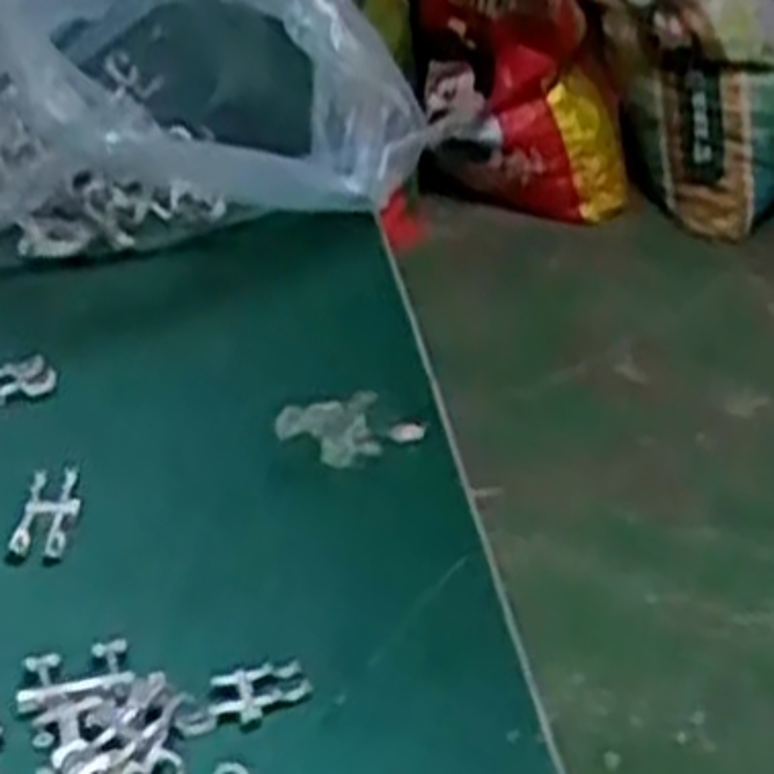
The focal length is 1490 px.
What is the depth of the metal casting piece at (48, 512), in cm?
43.2
